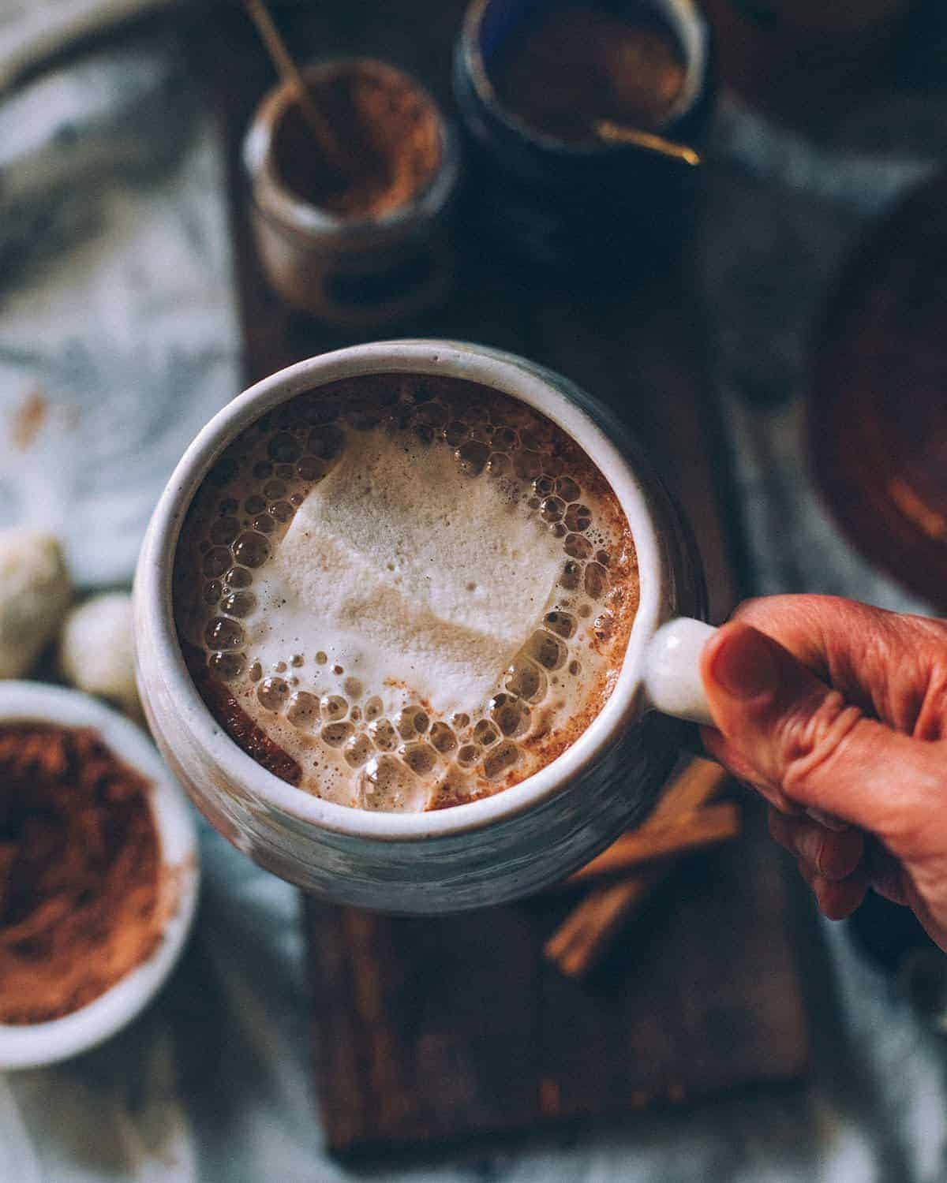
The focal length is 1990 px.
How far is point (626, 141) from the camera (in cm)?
51.0
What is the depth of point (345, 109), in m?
0.538
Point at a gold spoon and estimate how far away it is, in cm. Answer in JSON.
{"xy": [646, 142], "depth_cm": 50.8}
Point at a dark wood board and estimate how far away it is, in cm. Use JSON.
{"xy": [544, 1024], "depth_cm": 52.2}
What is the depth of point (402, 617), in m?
0.392
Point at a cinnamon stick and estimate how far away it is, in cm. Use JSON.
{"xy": [632, 891], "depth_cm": 51.9}
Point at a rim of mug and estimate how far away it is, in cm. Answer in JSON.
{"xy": [430, 364], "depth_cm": 39.2}
